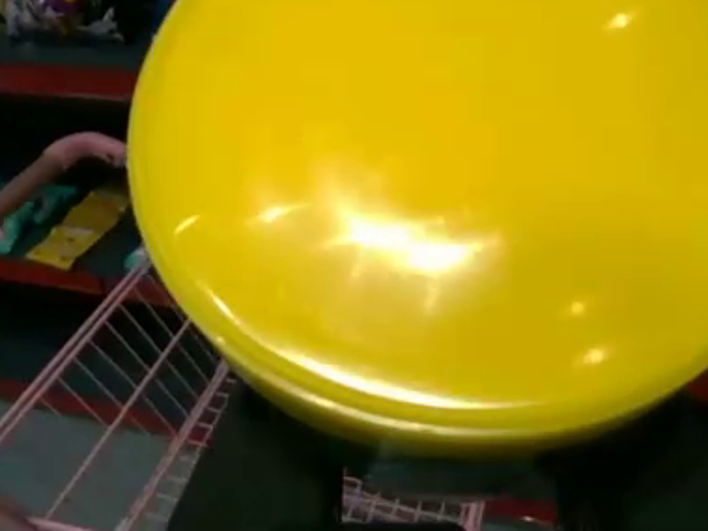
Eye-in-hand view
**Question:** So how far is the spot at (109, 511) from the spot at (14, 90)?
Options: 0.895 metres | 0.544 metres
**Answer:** 0.895 metres

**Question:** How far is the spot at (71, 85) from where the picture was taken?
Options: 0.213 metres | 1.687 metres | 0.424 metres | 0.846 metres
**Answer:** 0.846 metres

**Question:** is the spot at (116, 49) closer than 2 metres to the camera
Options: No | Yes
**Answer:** Yes

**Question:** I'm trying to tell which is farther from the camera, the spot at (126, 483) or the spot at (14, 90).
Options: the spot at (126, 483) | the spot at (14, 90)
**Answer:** the spot at (126, 483)

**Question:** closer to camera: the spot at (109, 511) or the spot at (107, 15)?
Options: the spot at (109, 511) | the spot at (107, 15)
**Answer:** the spot at (107, 15)

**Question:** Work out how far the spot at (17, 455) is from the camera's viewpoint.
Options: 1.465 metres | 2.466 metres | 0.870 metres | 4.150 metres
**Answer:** 1.465 metres

